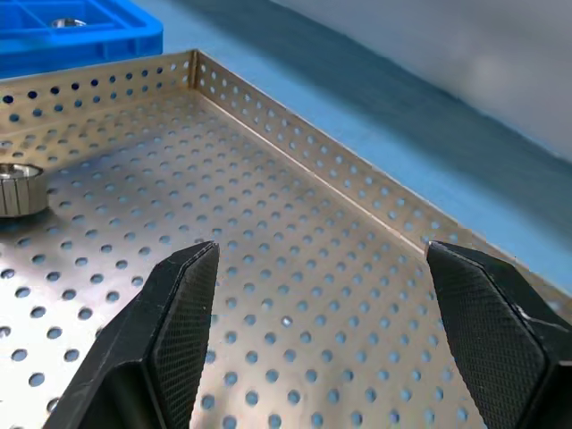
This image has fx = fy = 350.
How far away from the viewer does the spot at [102, 193] sit? [m] Number only.
Answer:
0.229
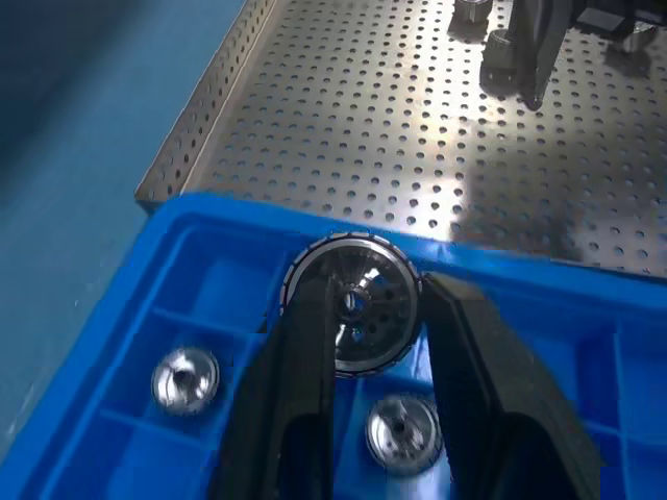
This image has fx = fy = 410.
How far away from the viewer does the spot at [564, 154] sit? [m] Number only.
Answer:
0.308
